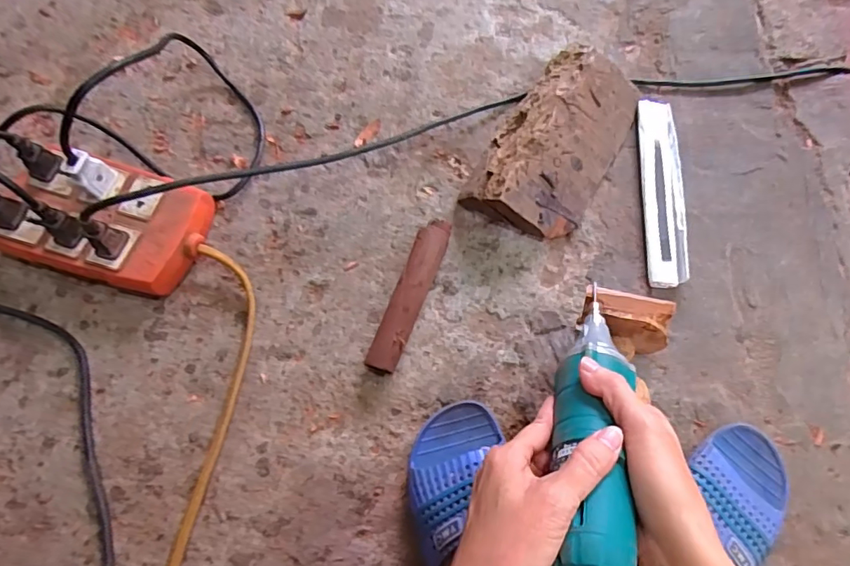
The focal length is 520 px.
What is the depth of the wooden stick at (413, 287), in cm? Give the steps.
Endpoints: (442, 220), (377, 372)
Actual span ~ 15.7 cm
Span in the image = sqrt((442 - 377)**2 + (372 - 220)**2) = 165 px
Distance from the camera = focal length * actual span / span in the image = 520 * 15.7 / 165 = 49.5 cm
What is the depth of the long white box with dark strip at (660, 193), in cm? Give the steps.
Endpoints: (656, 101), (669, 288)
Actual span ~ 19.9 cm
Span in the image = sqrt((669 - 656)**2 + (288 - 101)**2) = 187 px
Distance from the camera = focal length * actual span / span in the image = 520 * 19.9 / 187 = 55.3 cm
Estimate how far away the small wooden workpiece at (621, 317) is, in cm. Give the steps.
Endpoints: (577, 320), (668, 339)
Actual span ~ 7.9 cm
Span in the image = sqrt((668 - 577)**2 + (339 - 320)**2) = 93 px
Distance from the camera = focal length * actual span / span in the image = 520 * 7.9 / 93 = 44.2 cm
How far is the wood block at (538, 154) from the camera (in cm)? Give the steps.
Endpoints: (603, 55), (509, 224)
Actual span ~ 20.1 cm
Span in the image = sqrt((603 - 509)**2 + (224 - 55)**2) = 193 px
Distance from the camera = focal length * actual span / span in the image = 520 * 20.1 / 193 = 54.2 cm
